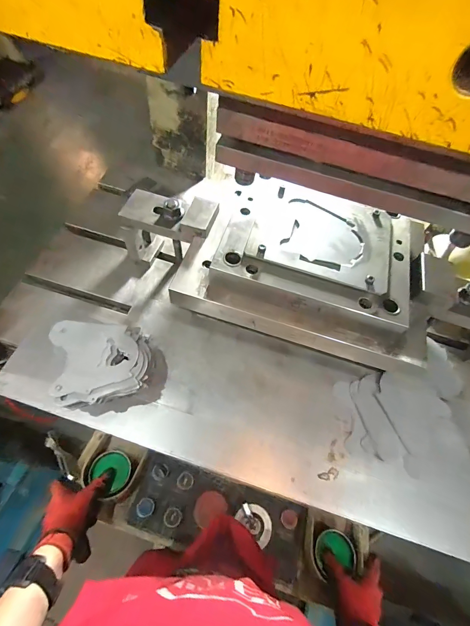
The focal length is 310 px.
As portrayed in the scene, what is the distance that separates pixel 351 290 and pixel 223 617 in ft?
1.385

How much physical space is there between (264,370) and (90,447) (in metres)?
0.356

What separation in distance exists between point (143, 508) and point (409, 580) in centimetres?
131.7

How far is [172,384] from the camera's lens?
59.1 centimetres

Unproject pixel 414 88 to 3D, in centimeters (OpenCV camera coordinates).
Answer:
(9.2, -11.4, 16.0)

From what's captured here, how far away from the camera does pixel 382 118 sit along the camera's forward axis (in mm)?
175

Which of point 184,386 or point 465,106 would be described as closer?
point 465,106

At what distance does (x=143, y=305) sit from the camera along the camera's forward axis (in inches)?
26.10

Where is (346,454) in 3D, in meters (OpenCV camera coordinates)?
(0.198, 0.251, 0.558)

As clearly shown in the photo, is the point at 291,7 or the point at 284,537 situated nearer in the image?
the point at 291,7

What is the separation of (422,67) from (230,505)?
63.1 cm

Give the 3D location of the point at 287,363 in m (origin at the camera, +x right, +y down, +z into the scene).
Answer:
(0.104, 0.099, 0.621)

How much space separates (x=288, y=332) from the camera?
54.4cm

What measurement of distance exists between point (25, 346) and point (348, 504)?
25.67 inches

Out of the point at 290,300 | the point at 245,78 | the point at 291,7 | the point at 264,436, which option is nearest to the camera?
the point at 291,7

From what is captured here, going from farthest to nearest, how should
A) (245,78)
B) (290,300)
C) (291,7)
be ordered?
(290,300), (245,78), (291,7)

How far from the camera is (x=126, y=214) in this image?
23.79 inches

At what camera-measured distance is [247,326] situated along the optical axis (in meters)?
0.542

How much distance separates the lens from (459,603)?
110.9cm

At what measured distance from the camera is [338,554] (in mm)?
516

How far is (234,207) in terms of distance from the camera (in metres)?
0.576

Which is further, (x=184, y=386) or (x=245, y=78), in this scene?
(x=184, y=386)

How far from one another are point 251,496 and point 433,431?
0.360 m
